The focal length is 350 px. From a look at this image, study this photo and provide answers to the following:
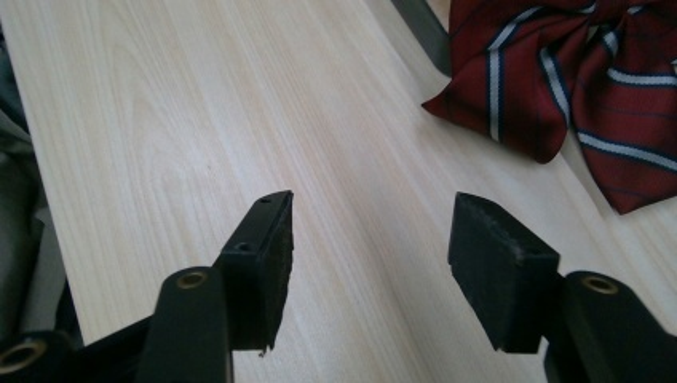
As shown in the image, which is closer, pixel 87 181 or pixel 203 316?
pixel 203 316

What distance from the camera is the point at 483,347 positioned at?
158mm

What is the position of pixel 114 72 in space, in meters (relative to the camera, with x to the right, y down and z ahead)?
(-0.137, -0.073, 0.212)

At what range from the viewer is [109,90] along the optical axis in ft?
0.686

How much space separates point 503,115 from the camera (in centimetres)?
15.5

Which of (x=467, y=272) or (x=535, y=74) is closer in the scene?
(x=467, y=272)

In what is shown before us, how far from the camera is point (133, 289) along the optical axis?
0.181m

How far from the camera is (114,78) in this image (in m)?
0.211

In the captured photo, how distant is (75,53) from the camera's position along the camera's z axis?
218mm

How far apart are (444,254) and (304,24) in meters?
0.151

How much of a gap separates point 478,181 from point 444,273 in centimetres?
4.9

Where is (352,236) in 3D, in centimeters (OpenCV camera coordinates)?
(0.7, 2.3, 17.5)

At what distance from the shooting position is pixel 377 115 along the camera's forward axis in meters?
0.187

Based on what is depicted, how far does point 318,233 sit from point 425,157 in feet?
0.222

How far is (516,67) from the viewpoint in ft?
0.484

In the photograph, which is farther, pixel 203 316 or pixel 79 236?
pixel 79 236

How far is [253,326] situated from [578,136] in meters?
0.169
